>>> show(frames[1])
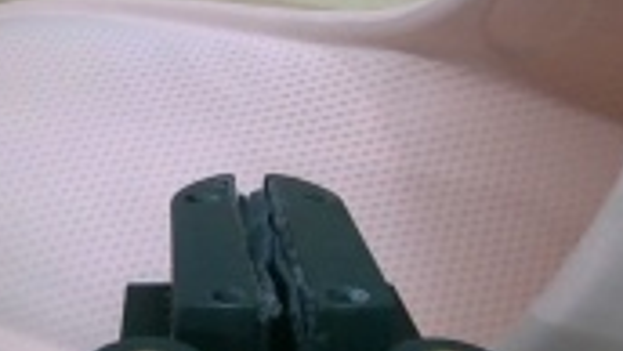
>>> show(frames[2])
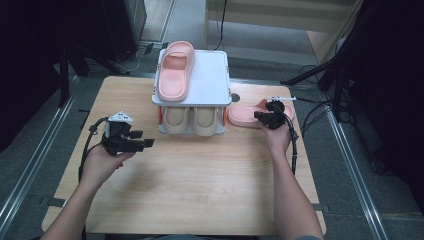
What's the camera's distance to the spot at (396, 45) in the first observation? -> About 6.4 in
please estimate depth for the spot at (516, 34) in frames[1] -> About 6.1 in
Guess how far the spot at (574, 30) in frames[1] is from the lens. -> About 6.0 in
